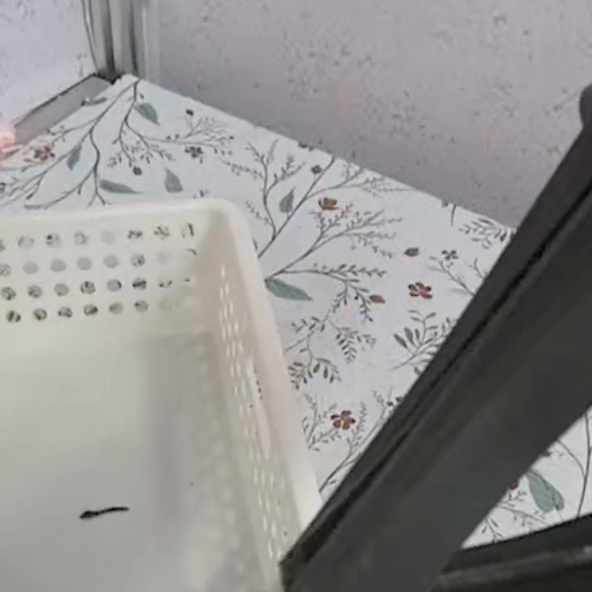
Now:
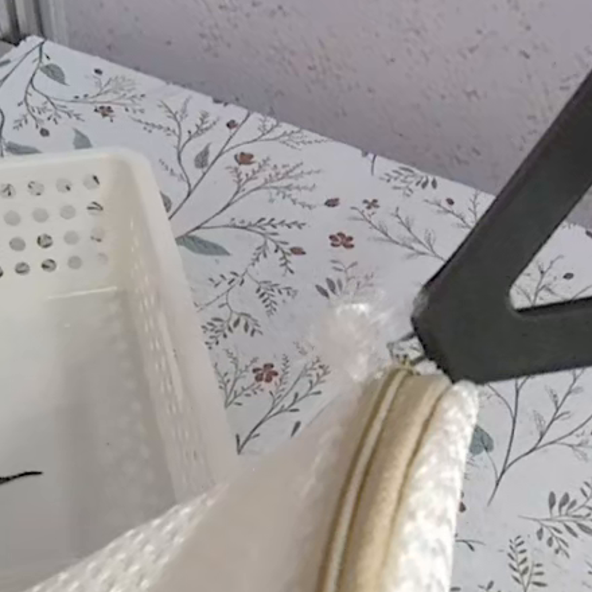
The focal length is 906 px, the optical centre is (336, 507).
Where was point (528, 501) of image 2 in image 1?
out of view
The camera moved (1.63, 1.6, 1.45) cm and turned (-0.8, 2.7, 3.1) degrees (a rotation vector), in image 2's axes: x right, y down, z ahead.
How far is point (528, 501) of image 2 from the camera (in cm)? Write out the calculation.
In image 1: out of view, so can't triangulate
Depth: about 46.3 cm
